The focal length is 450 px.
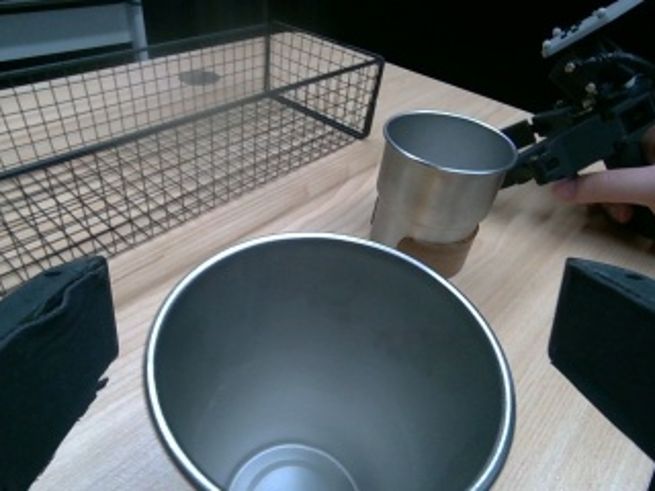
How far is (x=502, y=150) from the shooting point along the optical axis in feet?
0.927

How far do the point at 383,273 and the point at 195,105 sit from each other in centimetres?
38.4

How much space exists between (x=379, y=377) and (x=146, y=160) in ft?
0.940

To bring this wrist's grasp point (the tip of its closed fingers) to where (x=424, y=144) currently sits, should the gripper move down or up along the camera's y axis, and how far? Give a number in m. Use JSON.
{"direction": "up", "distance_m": 0.076}

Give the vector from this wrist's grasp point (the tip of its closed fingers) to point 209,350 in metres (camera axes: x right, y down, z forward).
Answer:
(-0.036, 0.026, 0.024)

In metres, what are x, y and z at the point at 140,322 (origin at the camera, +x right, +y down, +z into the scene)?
(-0.105, 0.043, 0.239)

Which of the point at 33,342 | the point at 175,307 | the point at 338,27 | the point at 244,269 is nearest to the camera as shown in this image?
the point at 33,342

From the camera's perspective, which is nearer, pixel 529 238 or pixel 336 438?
pixel 336 438

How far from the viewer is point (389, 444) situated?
0.540 feet

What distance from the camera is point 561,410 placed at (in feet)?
0.778

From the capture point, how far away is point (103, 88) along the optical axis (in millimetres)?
464

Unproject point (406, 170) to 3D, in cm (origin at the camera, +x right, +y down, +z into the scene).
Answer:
(4.4, -4.2, 25.5)

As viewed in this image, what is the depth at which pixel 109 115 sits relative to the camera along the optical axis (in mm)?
417

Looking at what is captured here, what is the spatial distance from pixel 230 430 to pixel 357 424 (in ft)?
0.164

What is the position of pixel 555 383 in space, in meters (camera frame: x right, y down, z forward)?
(0.122, 0.074, 0.249)

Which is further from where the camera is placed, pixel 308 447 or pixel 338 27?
pixel 338 27

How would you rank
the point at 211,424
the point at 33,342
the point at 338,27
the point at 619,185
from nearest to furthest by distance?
the point at 33,342 → the point at 211,424 → the point at 619,185 → the point at 338,27

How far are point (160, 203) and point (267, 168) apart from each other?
9.7 centimetres

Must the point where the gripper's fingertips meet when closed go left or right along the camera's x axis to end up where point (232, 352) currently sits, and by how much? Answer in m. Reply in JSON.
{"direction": "left", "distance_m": 0.032}

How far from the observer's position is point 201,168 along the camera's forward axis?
1.194 ft

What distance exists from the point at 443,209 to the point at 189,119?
16.1 centimetres

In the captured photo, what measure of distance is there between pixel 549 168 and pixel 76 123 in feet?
1.322

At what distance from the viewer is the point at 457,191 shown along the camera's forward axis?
0.251 m

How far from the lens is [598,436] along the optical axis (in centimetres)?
22.9

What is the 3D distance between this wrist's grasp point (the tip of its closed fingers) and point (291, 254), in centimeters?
2.8

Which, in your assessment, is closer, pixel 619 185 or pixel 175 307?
pixel 175 307

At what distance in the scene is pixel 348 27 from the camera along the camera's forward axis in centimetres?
147.2
